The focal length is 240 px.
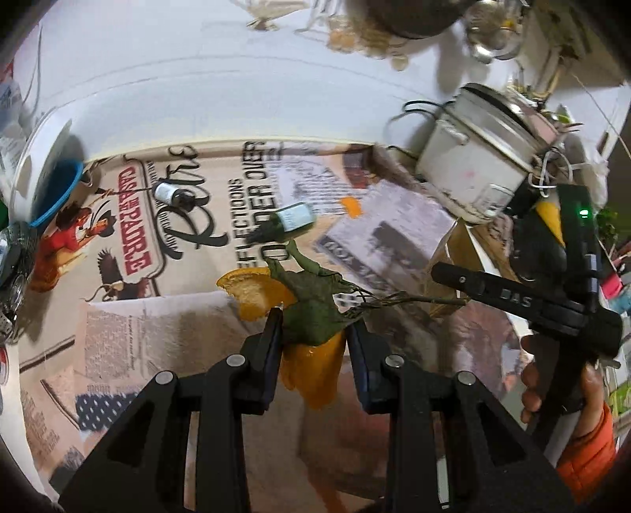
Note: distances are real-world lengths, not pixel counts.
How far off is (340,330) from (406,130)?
573 millimetres

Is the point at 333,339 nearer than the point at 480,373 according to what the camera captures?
Yes

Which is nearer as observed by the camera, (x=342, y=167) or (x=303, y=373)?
(x=303, y=373)

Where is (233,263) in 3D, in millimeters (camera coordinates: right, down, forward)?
(-99, 11, 278)

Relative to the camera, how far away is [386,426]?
0.645 ft

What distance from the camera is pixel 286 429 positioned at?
179 mm

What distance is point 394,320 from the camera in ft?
0.929

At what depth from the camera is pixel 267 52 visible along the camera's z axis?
0.290 meters

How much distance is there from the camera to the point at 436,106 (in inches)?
18.52

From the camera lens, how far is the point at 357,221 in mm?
384

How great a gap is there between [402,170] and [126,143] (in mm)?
547

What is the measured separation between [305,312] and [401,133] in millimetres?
567

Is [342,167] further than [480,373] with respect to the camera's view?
Yes

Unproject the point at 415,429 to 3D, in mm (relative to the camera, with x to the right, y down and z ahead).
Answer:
(25, 44, 46)

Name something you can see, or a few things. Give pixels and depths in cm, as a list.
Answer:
- smaller vial [174,193]: 29.5 cm
- wilted orange flower [312,315]: 10.3 cm

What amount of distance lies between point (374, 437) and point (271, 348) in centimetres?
19.4

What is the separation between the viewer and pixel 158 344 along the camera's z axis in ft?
0.636

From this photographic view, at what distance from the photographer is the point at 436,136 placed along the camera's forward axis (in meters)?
0.443
